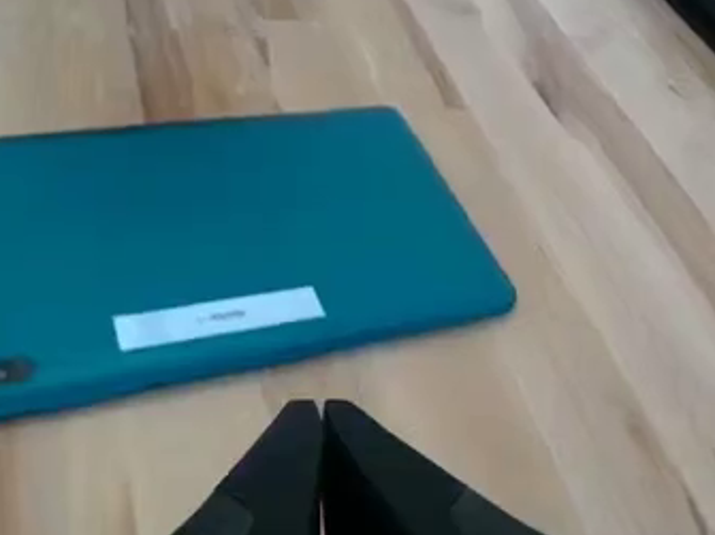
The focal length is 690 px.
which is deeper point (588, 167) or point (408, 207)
Between point (588, 167) and point (408, 207), the object deeper in the scene is point (588, 167).
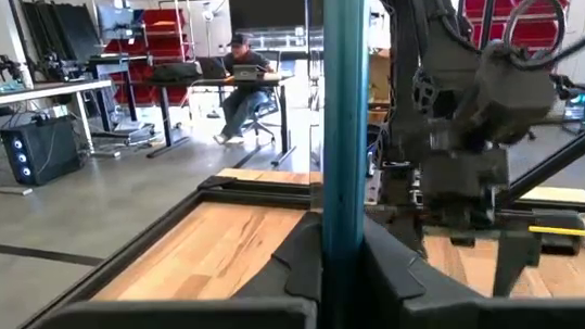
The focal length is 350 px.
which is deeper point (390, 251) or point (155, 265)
Between point (390, 251) and point (155, 265), the object deeper in the scene is point (155, 265).
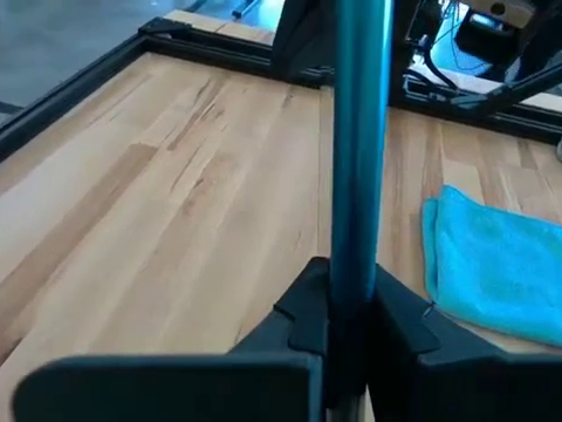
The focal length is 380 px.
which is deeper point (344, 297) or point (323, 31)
Between point (344, 297) and point (323, 31), the object deeper in the scene is point (323, 31).
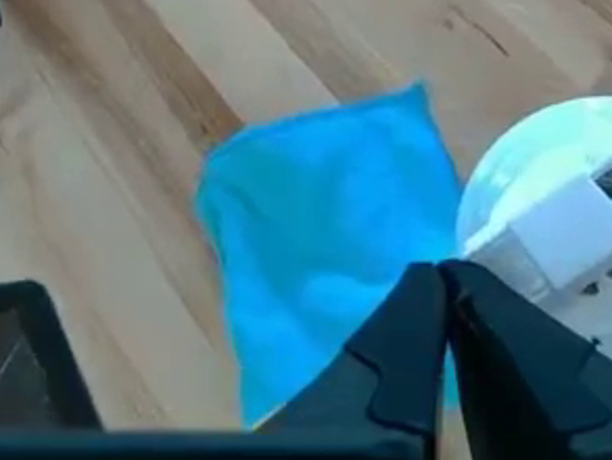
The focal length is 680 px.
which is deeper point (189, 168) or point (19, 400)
Between point (189, 168) and point (19, 400), the object deeper in the scene is point (189, 168).
